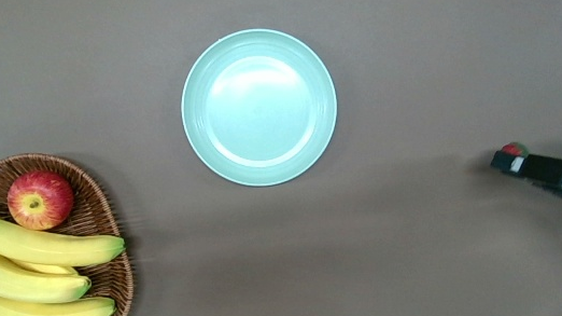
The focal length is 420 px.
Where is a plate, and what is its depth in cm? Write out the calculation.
Position in the image: (260, 100)
Edge pixels: (259, 29), (259, 186)
Size in pixels = 186 - 29 = 157 px
Real size: about 19.9 cm
Depth = focal length * real size / size in pixels = 420 * 19.9 / 157 = 53.2 cm
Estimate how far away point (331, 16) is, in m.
0.536
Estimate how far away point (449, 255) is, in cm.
57.6
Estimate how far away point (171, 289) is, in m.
0.591
